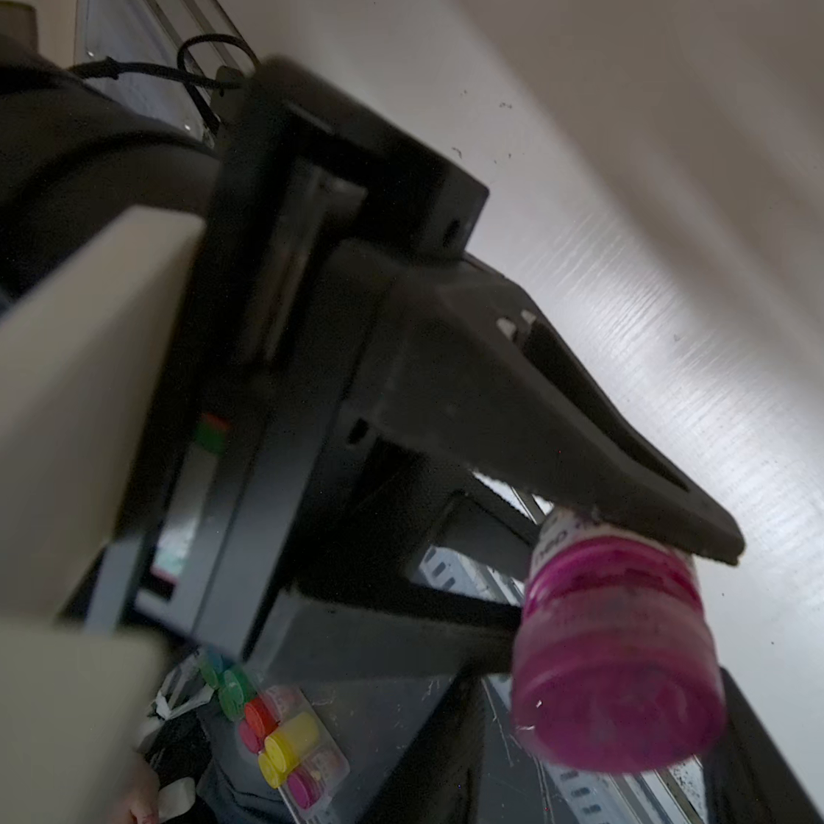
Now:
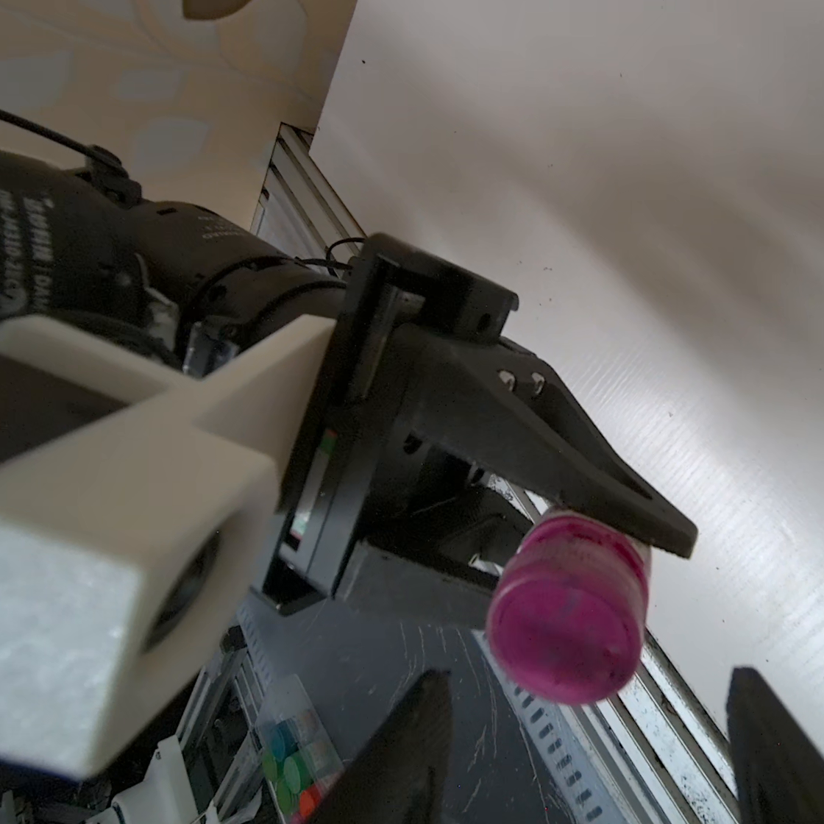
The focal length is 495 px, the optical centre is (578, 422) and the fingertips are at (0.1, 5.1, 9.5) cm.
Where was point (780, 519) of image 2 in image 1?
[813, 488]
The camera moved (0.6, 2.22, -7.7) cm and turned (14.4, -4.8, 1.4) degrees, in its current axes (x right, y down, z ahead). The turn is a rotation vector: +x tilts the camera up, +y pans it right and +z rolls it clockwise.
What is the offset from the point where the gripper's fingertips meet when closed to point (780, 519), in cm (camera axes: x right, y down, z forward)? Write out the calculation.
Match in image 1: (813, 488)
Lens distortion: small
Corrected for the turn = (813, 488) rotated by (-14.4, 4.8, -1.4) degrees = (888, 621)
Disparity in x = 888 - 780 = 108 px
Pixels from centre = 888 - 578 = 310 px
Depth = (focal length * move right - pixels from centre * move ahead) / disparity = (495 * 0.6 - 310 * (-7.7)) / 108 = (297 - (-2387)) / 108 = 2684 / 108 = 24.9 cm
Right of the camera: about 10.2 cm
Down from the camera: about 4.5 cm
Offset = (right, down, depth) - fingertips = (10.2, 4.5, 24.9) - (0.1, 5.1, 9.5) = (10.1, -0.6, 15.4) cm
Between the fingers? no
